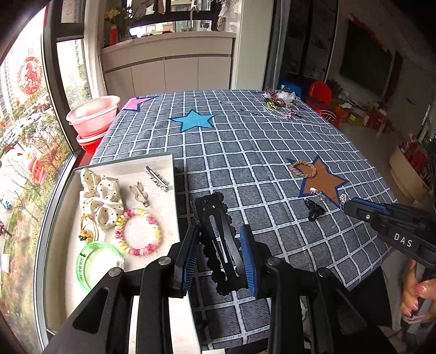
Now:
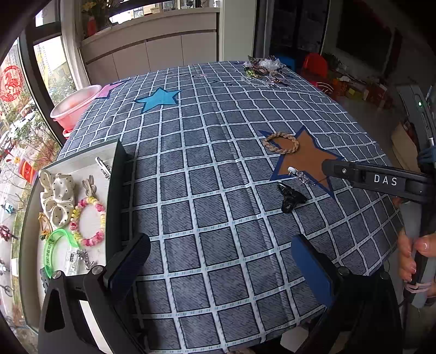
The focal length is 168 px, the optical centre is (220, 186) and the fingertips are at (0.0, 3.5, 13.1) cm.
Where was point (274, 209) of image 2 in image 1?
[303, 218]
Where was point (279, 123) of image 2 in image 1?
[299, 152]
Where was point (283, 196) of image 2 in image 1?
[308, 209]
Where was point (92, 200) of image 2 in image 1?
[140, 211]
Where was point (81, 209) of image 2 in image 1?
[126, 218]
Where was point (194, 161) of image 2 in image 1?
[240, 179]
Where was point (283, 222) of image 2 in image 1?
[310, 227]
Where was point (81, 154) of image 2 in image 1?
[128, 161]
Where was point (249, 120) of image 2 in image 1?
[277, 149]
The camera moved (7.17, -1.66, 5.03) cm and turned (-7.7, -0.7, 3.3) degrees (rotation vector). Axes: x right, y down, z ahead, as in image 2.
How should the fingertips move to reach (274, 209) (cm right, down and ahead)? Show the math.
Same point in image 1: (303, 218)
Lens distortion: too large to triangulate
Depth ≈ 19.1 cm
Right of the camera ≈ 6.4 cm
Down from the camera ≈ 2.8 cm
Offset = (right, down, depth) − fingertips = (6.4, 2.8, 19.1) − (0.0, 3.5, 13.1) = (6.4, -0.7, 6.0) cm
Between the fingers? no
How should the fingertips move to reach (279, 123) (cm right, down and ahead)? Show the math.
Same point in image 1: (299, 152)
Lens distortion: too large to triangulate
Depth ≈ 28.8 cm
Right of the camera ≈ 11.2 cm
Down from the camera ≈ -11.8 cm
Offset = (right, down, depth) − fingertips = (11.2, -11.8, 28.8) − (0.0, 3.5, 13.1) = (11.2, -15.3, 15.7) cm
Between the fingers? no
